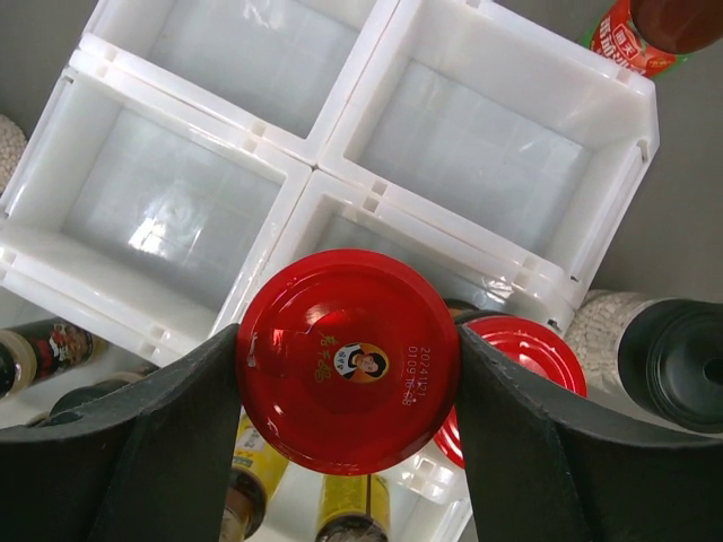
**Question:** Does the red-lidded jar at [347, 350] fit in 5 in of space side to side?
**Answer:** yes

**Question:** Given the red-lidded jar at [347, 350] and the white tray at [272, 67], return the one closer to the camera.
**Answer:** Between the red-lidded jar at [347, 350] and the white tray at [272, 67], the one closer to the camera is the red-lidded jar.

